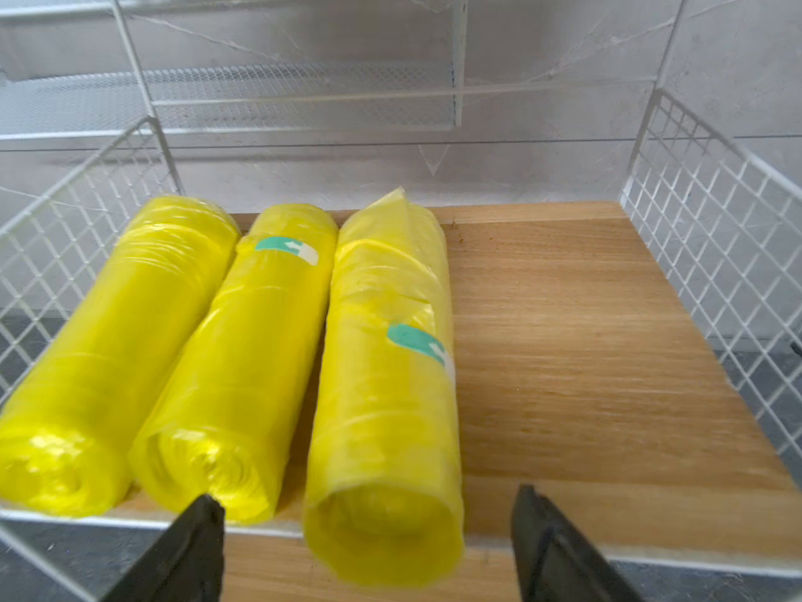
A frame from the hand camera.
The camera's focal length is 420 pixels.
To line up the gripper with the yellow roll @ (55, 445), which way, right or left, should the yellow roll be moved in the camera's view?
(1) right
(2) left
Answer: (1)
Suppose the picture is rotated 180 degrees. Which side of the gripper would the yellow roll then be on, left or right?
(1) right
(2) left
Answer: (1)
